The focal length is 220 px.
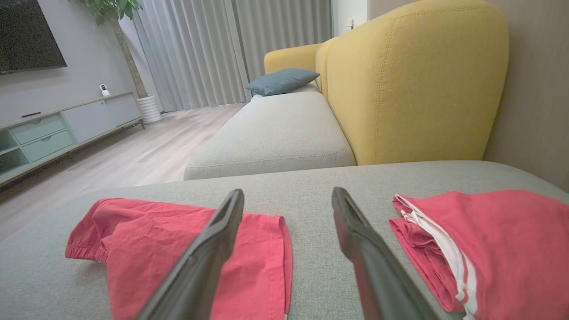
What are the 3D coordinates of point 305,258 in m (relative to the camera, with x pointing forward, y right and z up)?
(0.267, 0.025, -0.098)

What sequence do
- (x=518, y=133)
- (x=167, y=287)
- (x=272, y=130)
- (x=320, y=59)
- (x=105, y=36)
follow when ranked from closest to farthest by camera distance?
(x=167, y=287) → (x=518, y=133) → (x=272, y=130) → (x=320, y=59) → (x=105, y=36)

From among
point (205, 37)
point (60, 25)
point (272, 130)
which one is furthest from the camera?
point (205, 37)

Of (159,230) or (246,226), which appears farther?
(246,226)

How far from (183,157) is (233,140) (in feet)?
3.965

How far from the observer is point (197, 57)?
3524mm

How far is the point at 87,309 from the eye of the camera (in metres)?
0.251

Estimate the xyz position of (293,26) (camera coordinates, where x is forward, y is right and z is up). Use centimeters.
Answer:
(325.5, 13.0, 227.7)

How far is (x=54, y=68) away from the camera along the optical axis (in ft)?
6.942

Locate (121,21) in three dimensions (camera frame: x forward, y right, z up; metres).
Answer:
(3.102, -2.412, 2.316)

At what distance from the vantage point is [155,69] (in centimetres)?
365.5

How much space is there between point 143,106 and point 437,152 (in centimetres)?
363.1

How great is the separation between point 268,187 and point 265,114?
2.325 ft

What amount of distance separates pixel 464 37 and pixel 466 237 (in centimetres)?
44.6

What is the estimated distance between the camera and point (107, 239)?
0.233m

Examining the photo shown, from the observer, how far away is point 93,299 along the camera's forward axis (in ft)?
0.853

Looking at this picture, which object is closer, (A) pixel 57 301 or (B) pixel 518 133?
(A) pixel 57 301

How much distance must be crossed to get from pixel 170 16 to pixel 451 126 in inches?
165.47

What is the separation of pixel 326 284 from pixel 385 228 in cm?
11.5

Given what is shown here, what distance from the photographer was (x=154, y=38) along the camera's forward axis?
341.6 cm

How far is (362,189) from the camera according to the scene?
0.382 meters

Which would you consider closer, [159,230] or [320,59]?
[159,230]

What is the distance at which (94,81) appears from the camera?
2.621 meters
